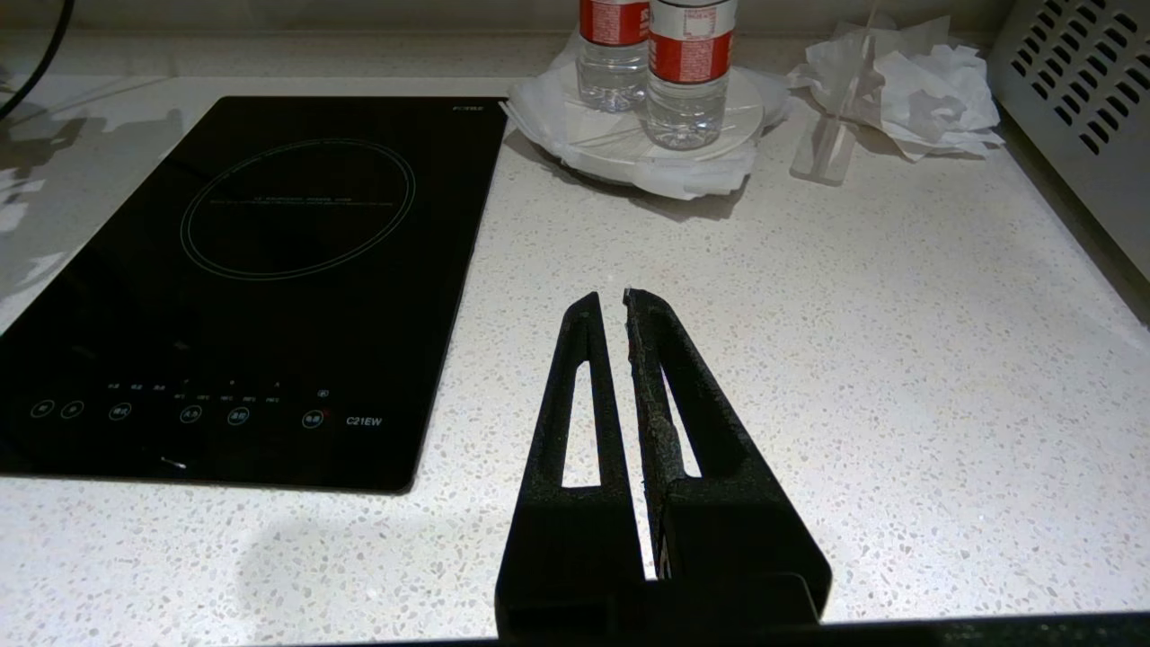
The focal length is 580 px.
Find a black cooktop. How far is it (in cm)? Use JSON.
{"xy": [221, 356], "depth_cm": 37.7}
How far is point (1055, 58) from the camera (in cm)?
46.3
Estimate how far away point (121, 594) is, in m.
0.287
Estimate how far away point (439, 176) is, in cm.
50.3
